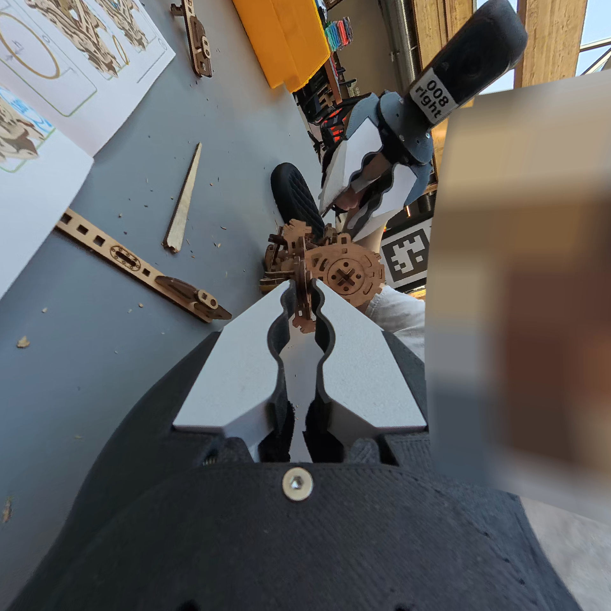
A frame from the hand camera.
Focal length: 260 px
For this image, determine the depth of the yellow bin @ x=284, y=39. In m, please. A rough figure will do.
0.38
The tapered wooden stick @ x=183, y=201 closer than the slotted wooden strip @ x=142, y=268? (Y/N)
N
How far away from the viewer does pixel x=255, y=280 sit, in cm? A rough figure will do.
22
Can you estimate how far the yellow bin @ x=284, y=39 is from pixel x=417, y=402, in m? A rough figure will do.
0.52
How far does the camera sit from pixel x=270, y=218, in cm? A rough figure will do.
28
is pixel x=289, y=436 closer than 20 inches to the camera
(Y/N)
Y
